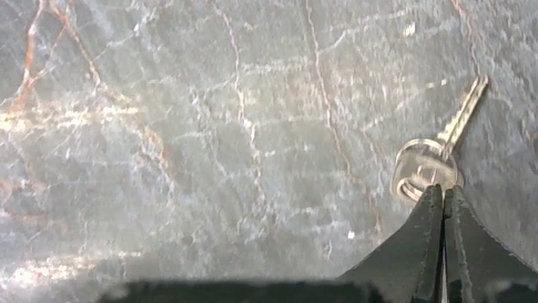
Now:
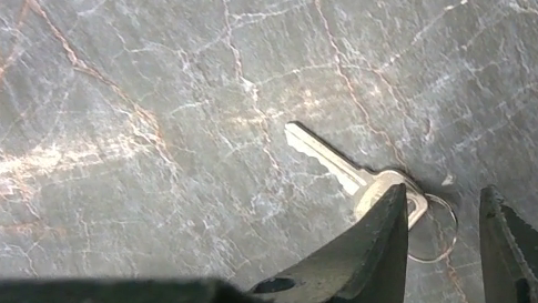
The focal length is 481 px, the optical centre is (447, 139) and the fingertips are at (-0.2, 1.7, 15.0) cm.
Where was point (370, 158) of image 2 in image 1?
[346, 202]
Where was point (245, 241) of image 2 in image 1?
[227, 257]
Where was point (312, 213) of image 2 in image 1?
[289, 241]
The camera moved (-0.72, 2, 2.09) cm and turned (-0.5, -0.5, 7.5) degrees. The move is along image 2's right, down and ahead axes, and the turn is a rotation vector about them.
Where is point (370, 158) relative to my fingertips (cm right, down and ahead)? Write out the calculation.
Same point in image 1: (346, 202)
Lens distortion: small
Without the rotation = (346, 202) rotated by (0.5, 0.5, -7.5) degrees = (359, 210)
Shift in y = 210 - 158 = 52 px
Pixels from centre = 210 - 139 = 71 px
Depth = (focal length · move down - pixels from centre · move ahead) / shift = (481 · 2 - 71 · 2.09) / 52 = (962 - 148.39) / 52 = 813.61 / 52 = 15.6 cm
Right of the camera = (x - centre x) · depth / focal length = (370 - 447) · 15.6 / 481 = -2.5 cm
Down from the camera = (y - centre y) · depth / focal length = (158 - 139) · 15.6 / 481 = 0.6 cm
Offset = (right, down, depth) - fingertips = (-2.5, 0.6, 15.6) - (-0.2, 1.7, 15.0) = (-2.3, -1.1, 0.6) cm
Between the fingers? maybe
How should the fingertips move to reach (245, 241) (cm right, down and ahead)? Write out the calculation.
Same point in image 1: (227, 257)
Lens distortion: small
Without the rotation = (227, 257) rotated by (0.5, 0.5, -7.5) degrees = (249, 279)
Shift in y = 279 - 241 = 38 px
Pixels from centre = 279 - 139 = 140 px
Depth = (focal length · move down - pixels from centre · move ahead) / shift = (481 · 2 - 140 · 2.09) / 38 = (962 - 292.6) / 38 = 669.4 / 38 = 17.6 cm
Right of the camera = (x - centre x) · depth / focal length = (245 - 447) · 17.6 / 481 = -7.4 cm
Down from the camera = (y - centre y) · depth / focal length = (241 - 139) · 17.6 / 481 = 3.7 cm
Offset = (right, down, depth) - fingertips = (-7.4, 3.7, 17.6) - (-0.2, 1.7, 15.0) = (-7.2, 2.0, 2.6) cm
Between the fingers? no
